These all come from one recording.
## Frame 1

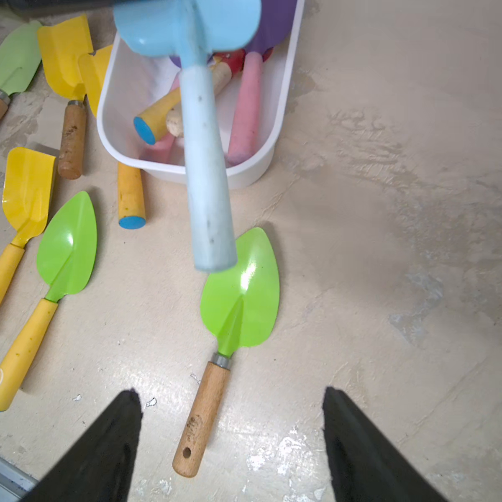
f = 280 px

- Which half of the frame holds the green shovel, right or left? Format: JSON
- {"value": "left"}
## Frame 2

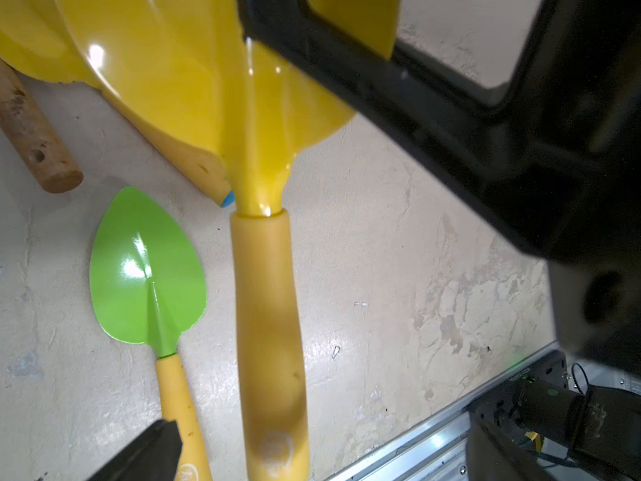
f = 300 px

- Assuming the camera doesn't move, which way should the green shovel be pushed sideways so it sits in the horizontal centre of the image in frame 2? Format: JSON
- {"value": "right"}
